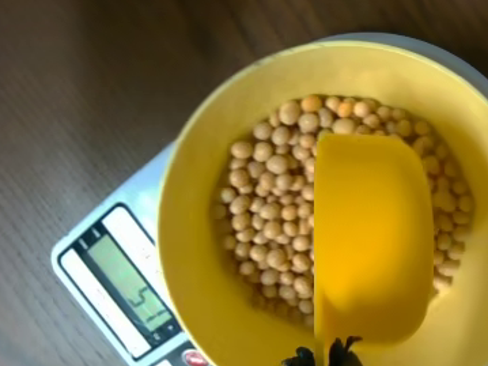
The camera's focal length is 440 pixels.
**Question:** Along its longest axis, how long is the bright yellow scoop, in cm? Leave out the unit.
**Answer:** 5.4

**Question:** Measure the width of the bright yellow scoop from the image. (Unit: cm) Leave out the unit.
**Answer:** 3.1

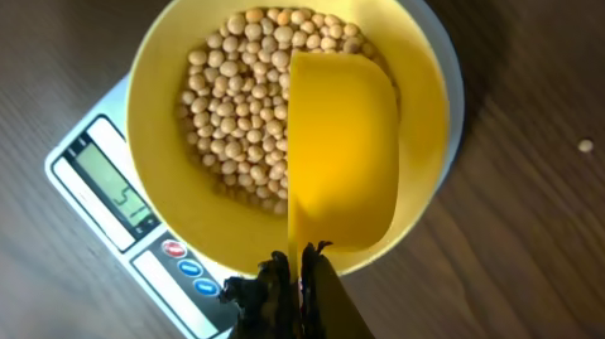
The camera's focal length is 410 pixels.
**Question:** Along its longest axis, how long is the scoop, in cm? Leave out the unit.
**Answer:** 5.4

